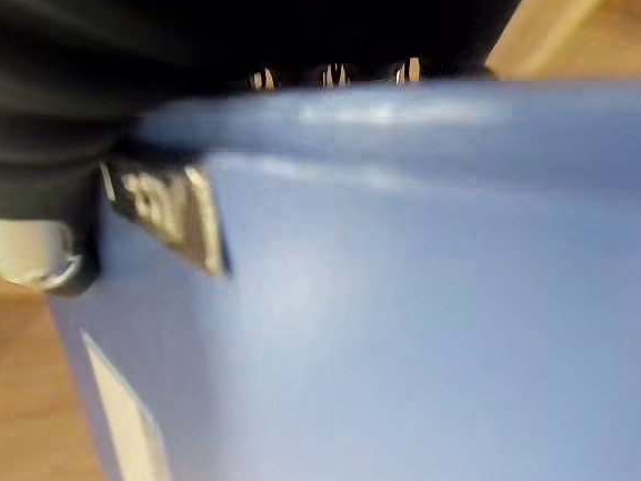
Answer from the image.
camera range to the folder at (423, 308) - 0.065 m
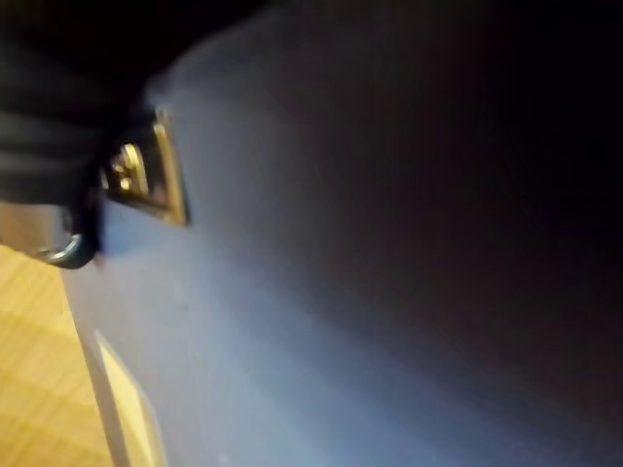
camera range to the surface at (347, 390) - 0.056 m
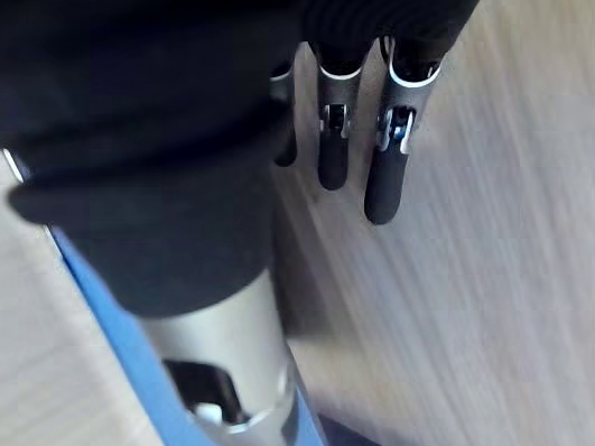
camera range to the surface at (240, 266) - 0.063 m
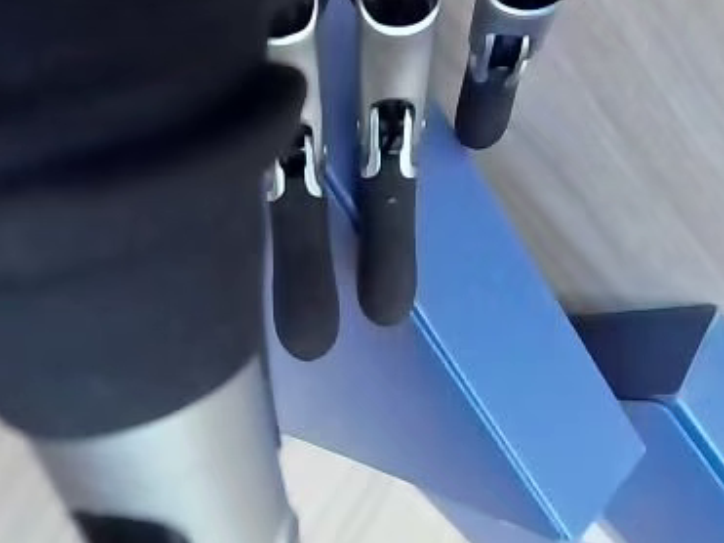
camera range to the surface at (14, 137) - 0.043 m
